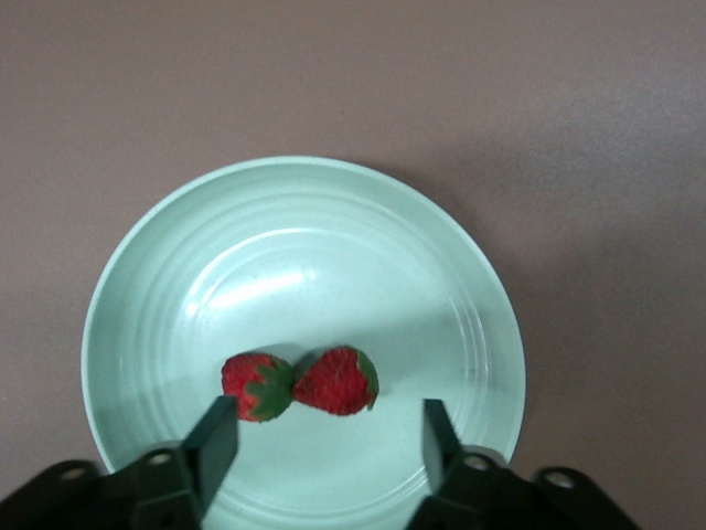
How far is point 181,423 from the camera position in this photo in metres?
0.213

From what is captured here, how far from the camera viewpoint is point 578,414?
20.8cm

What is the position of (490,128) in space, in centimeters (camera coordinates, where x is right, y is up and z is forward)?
(6.2, 6.5, 19.7)

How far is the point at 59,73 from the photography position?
0.207m

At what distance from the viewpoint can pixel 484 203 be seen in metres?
0.201

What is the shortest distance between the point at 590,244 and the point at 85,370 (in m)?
0.241

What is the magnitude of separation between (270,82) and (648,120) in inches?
6.88

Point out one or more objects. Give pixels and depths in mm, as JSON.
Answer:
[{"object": "plate", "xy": [156, 287], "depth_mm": 203}]

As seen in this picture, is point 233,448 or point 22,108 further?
point 22,108

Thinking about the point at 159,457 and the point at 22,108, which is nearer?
the point at 159,457

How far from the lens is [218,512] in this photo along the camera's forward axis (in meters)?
0.210

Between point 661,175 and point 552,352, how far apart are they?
9.6 cm

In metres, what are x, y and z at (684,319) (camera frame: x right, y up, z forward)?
(0.155, -0.024, 0.200)

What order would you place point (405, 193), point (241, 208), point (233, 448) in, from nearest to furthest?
point (233, 448), point (405, 193), point (241, 208)

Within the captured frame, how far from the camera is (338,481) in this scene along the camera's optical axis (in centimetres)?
21.3

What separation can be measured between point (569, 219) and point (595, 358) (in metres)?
0.068

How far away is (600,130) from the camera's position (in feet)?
0.638

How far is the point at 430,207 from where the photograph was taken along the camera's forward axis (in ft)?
0.576
